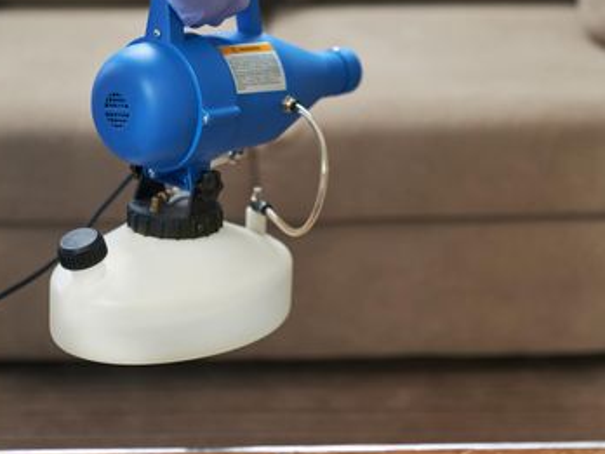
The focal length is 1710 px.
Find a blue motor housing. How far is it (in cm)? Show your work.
Pixel: (207, 89)
Endpoints: (93, 117), (353, 54)
Apparent size = √((353 - 93)² + (117 - 54)²) = 268 px
Real size ≈ 30.0 cm
Distance = focal length · real size / apparent size = 1710 · 30.0 / 268 = 191.4 cm
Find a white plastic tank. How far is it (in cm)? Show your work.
Pixel: (171, 296)
Endpoints: (49, 313), (291, 277)
Apparent size = √((291 - 49)² + (313 - 277)²) = 245 px
Real size ≈ 26.2 cm
Distance = focal length · real size / apparent size = 1710 · 26.2 / 245 = 182.9 cm
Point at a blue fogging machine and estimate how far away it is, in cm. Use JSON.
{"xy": [183, 185], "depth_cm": 194.6}
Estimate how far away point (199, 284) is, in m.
1.828
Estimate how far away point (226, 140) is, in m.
1.932
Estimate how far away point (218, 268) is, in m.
1.851
